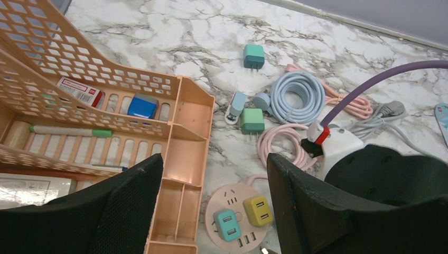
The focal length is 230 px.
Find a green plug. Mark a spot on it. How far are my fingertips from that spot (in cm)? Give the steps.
Where the fingertips would meet: pixel (214, 158), depth: about 14.9 cm
Green plug: pixel (253, 120), depth: about 43.5 cm
Ahead = object depth - fingertip depth = 43.5 - 14.9 = 28.6 cm
Right of the fingertips: about 5.9 cm
Down from the fingertips: about -3.5 cm
Distance = sqrt(ahead^2 + right^2 + down^2) = sqrt(28.6^2 + 5.9^2 + (-3.5)^2) = 29.4 cm
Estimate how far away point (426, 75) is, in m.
0.61
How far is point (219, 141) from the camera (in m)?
0.44
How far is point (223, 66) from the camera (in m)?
0.49
